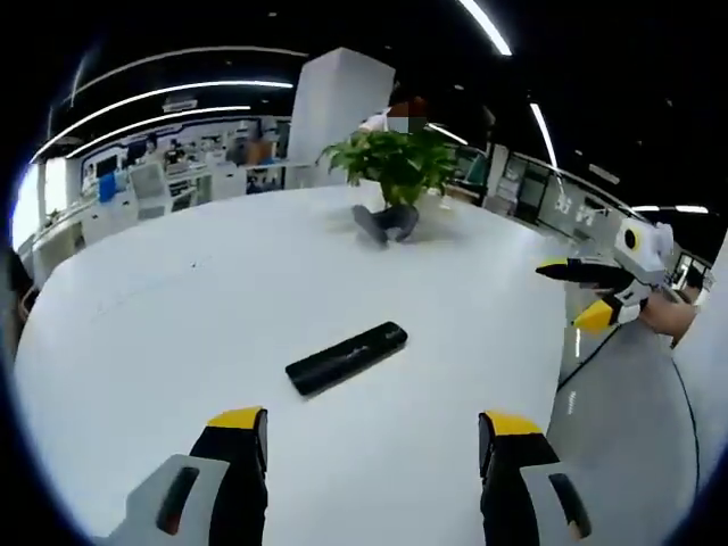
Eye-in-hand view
(1) Between the spot at pixel (319,374) and the spot at pixel (319,150), how much farther out is the latter?
Solution: 234.0 centimeters
(2) Between the spot at pixel (519,317) and the spot at pixel (379,146), how much farther out is the latter?
Solution: 14.1 centimeters
(3) Between the spot at pixel (344,491) and the spot at pixel (395,135), how much farther out is the latter?
Solution: 38.6 centimeters
